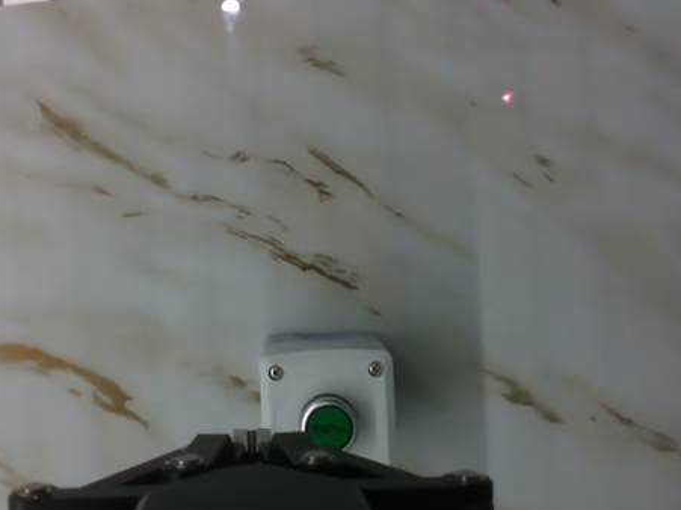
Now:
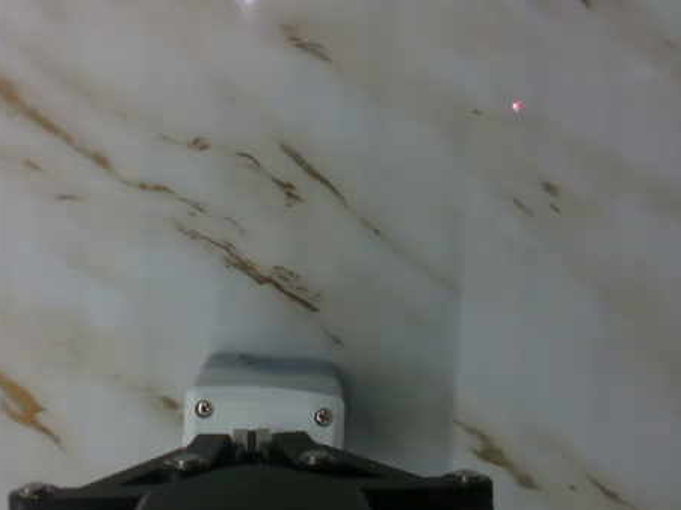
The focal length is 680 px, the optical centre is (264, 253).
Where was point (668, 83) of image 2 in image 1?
[633, 63]
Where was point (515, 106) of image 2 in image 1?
[506, 97]
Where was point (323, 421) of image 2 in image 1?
[376, 373]
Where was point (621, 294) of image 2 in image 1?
[615, 246]
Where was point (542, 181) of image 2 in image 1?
[535, 156]
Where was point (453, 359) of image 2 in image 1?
[477, 318]
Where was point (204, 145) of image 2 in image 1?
[244, 157]
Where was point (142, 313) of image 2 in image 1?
[206, 306]
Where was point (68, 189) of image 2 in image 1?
[132, 207]
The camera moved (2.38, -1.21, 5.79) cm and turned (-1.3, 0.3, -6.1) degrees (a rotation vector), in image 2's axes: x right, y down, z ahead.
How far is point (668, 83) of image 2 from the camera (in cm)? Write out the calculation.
Same point in image 1: (633, 63)
Lens distortion: small
Corrected for the turn = (633, 63) rotated by (1.3, -0.3, 6.1) degrees = (650, 87)
Shift in x = 650 - 668 = -18 px
Pixels from centre = 650 - 264 = 386 px
Depth = (focal length · move right - pixels from centre · move ahead) / shift = (680 · 2.38 - 386 · 5.79) / (-18) = (1618.4 - 2234.94) / (-18) = -616.54 / (-18) = 34.3 cm
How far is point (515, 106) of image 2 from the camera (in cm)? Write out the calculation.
Same point in image 1: (506, 97)
Lens distortion: small
Corrected for the turn = (506, 97) rotated by (1.3, -0.3, 6.1) degrees = (519, 108)
Shift in x = 519 - 515 = 4 px, too small to triangulate
Depth ≈ 34.8 cm
